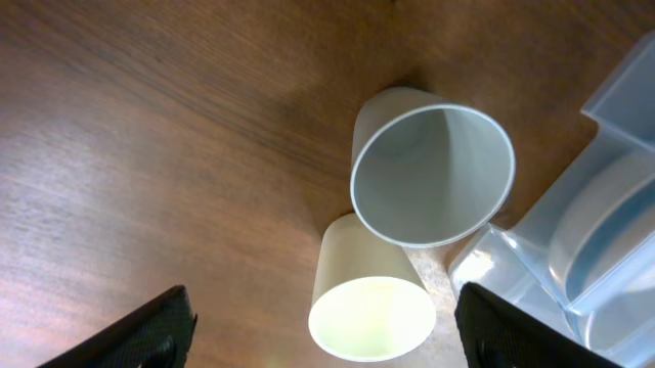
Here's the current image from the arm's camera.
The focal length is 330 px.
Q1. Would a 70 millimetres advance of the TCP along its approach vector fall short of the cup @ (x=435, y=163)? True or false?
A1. True.

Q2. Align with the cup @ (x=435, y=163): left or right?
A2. right

